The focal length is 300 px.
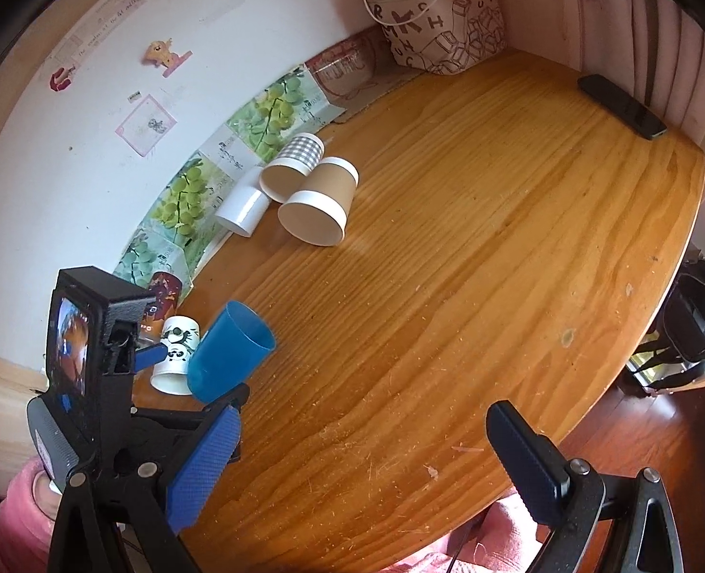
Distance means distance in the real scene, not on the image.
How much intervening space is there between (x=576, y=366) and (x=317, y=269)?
0.272 metres

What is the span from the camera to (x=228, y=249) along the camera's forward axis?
1.353 feet

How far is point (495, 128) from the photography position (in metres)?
0.305

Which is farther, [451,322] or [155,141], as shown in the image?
[155,141]

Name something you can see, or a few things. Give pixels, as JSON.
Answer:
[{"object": "tote bag", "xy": [441, 28]}, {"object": "black phone", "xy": [622, 105]}]

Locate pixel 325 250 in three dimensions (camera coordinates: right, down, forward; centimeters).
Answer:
(-3.0, -4.1, 33.0)

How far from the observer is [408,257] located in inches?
11.15

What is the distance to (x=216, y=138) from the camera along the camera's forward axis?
39.3cm

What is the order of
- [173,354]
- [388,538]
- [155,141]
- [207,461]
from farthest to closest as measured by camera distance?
[155,141], [173,354], [388,538], [207,461]

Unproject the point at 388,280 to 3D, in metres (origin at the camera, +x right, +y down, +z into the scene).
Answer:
(0.034, -0.005, 0.283)

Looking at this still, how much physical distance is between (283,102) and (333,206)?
0.932 ft

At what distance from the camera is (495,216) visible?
0.262 meters

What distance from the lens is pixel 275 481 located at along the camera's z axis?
0.247m

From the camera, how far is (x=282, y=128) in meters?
0.451

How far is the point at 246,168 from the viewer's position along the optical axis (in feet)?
1.515

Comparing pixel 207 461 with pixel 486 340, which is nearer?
pixel 207 461

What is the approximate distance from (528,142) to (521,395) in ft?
0.937

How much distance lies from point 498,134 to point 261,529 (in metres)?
0.534
